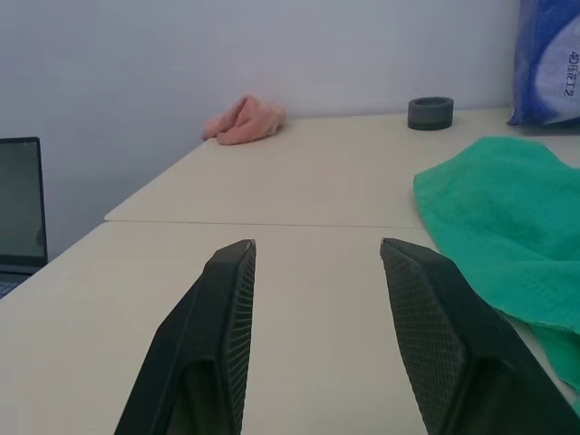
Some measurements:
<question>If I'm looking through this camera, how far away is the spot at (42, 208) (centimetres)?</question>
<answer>62.7 cm</answer>
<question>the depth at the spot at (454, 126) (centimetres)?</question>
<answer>52.3 cm</answer>
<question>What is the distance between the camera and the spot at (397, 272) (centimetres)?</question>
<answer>8.9 cm</answer>
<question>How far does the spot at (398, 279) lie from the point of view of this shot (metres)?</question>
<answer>0.089 m</answer>
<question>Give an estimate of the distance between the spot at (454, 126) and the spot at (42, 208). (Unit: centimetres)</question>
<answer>70.2 cm</answer>
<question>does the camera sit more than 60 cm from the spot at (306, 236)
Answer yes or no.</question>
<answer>No</answer>
